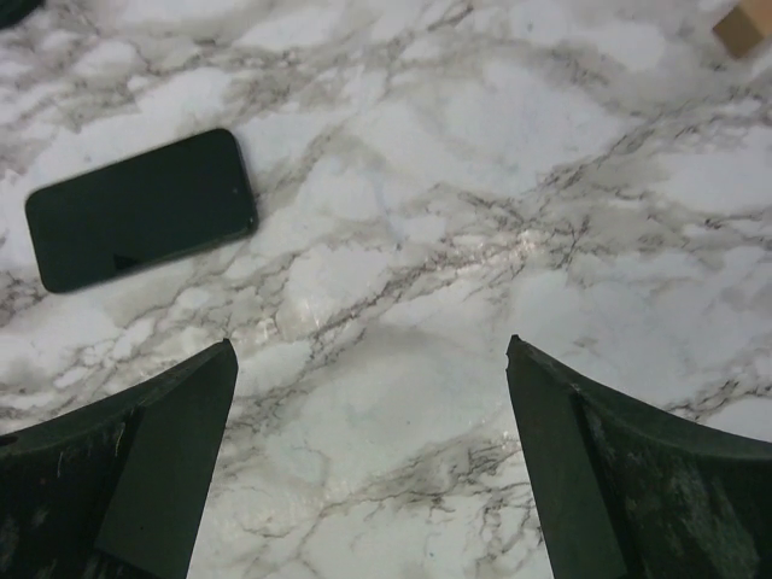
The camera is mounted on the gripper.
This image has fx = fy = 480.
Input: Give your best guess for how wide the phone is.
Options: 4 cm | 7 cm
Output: 7 cm
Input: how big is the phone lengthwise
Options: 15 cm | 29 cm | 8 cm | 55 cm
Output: 15 cm
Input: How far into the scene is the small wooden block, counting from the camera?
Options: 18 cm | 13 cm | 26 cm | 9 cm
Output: 26 cm
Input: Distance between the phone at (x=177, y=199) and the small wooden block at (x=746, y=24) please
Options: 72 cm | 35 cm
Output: 35 cm
